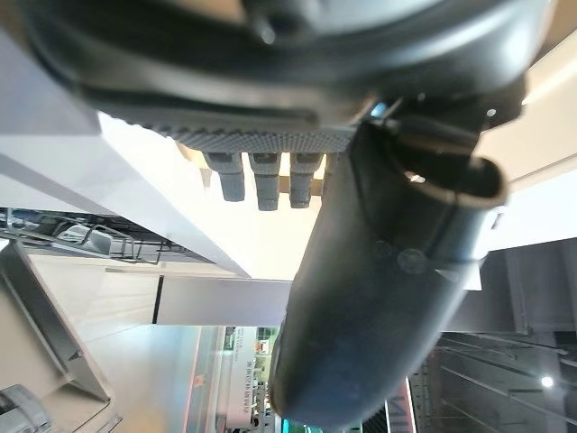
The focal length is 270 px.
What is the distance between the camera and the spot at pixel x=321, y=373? 77 mm.
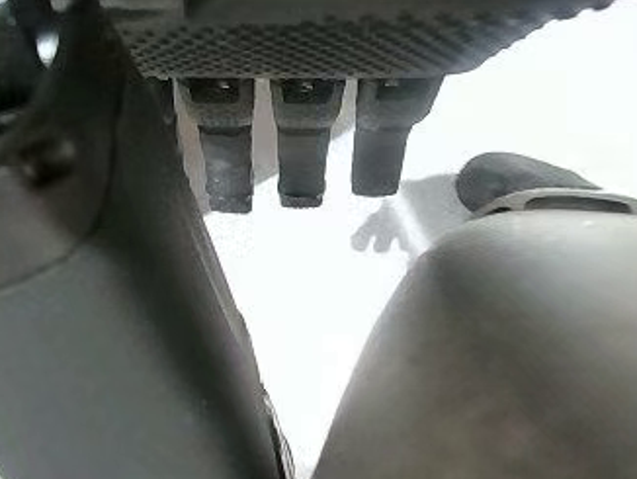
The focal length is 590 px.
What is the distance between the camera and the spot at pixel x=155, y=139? 55 mm.
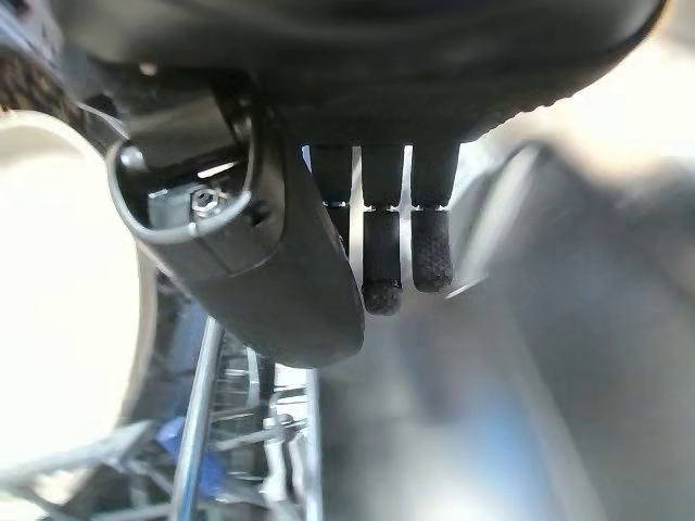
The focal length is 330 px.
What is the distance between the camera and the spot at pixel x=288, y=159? 60 mm.
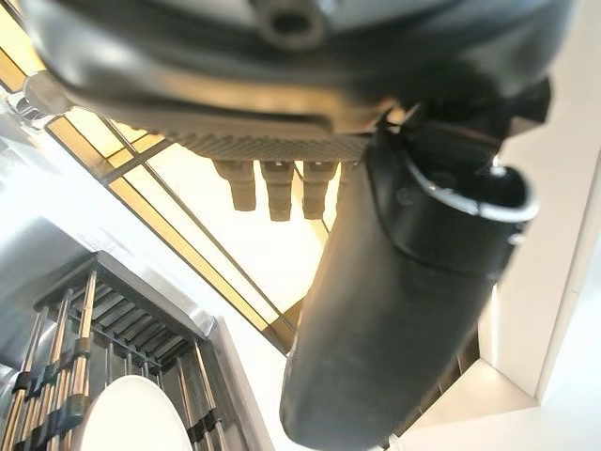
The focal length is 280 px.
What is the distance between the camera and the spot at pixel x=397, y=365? 67 mm.
